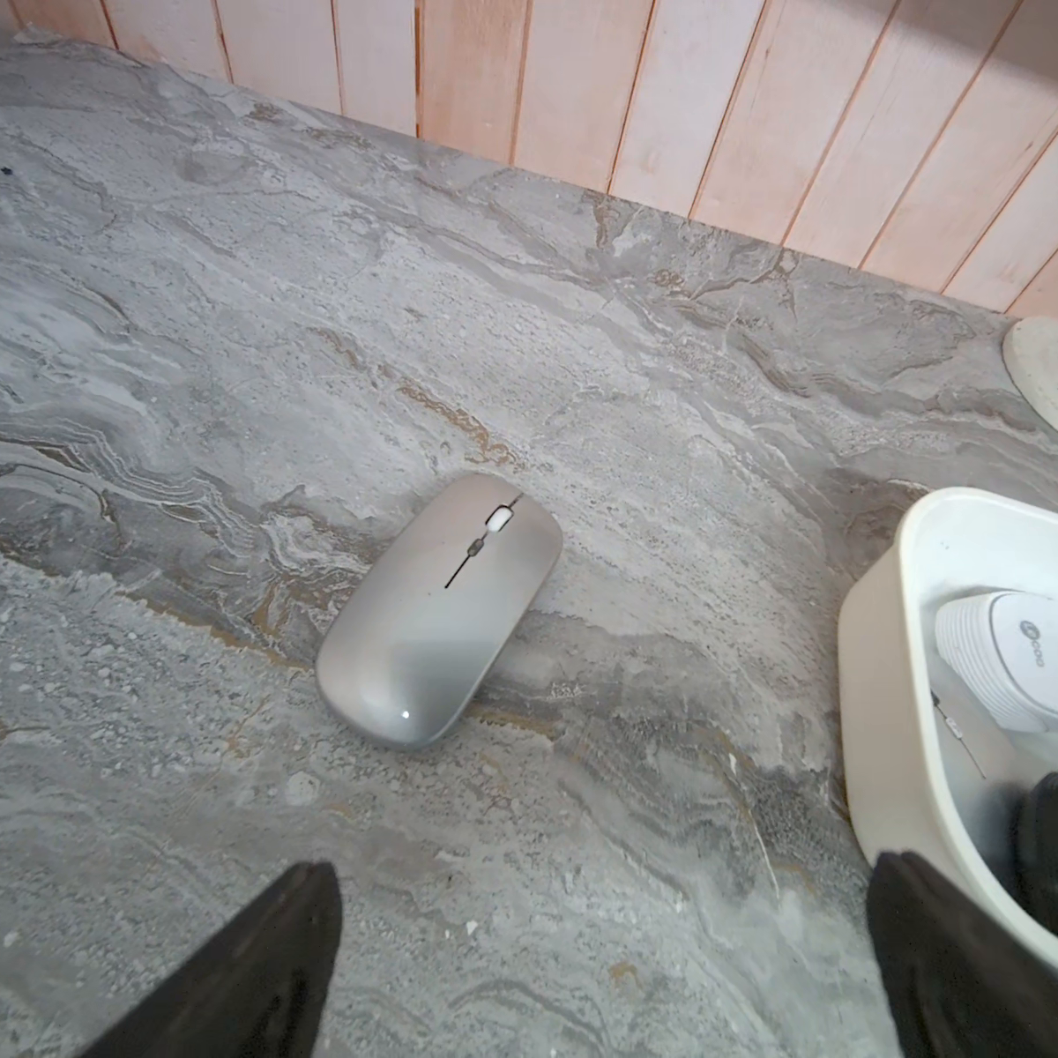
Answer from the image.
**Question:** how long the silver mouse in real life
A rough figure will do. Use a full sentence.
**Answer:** At full length, the silver mouse measures close to 10 cm.

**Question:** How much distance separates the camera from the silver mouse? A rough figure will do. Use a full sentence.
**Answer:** The depth of the silver mouse is 21 cm.

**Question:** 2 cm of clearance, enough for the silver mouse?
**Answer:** nope

